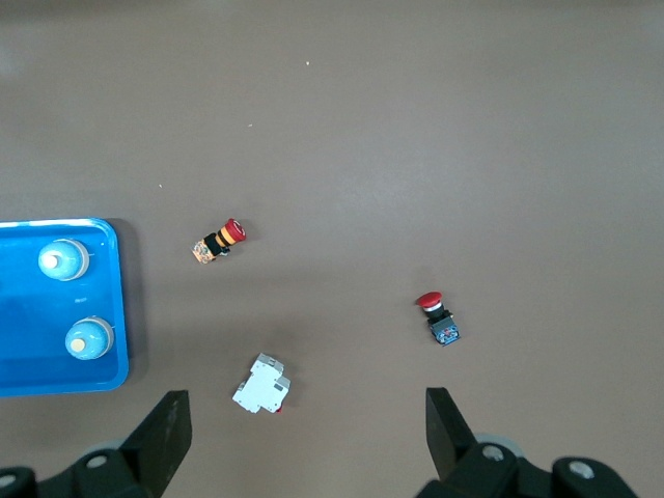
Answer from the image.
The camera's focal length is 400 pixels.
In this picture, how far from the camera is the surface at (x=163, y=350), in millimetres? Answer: About 637 millimetres.
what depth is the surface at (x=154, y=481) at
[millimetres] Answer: About 119 millimetres from the camera.
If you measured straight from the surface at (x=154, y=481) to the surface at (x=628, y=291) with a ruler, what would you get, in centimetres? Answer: ~73.9 centimetres
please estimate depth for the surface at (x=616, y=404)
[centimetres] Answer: It's roughly 65.2 centimetres from the lens.
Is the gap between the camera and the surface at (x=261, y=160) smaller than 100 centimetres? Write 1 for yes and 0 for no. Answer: 1
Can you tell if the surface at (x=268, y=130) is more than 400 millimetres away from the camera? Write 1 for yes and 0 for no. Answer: 1
